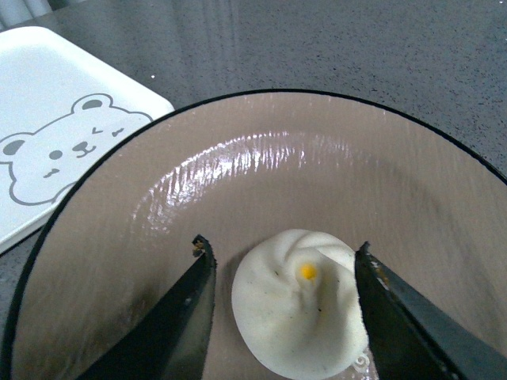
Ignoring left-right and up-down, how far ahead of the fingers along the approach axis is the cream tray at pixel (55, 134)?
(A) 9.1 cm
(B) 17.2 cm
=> (B)
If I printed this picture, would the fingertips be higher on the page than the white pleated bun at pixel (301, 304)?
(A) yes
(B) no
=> (A)
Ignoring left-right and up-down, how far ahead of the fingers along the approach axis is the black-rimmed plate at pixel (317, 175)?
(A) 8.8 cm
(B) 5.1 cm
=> (A)
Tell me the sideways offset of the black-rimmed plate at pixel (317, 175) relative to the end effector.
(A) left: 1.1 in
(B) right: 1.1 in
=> (B)
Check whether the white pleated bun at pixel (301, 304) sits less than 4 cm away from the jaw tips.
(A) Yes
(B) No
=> (A)
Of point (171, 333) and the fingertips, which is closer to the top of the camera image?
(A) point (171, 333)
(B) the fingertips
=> (B)
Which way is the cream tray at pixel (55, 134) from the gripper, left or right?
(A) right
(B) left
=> (B)
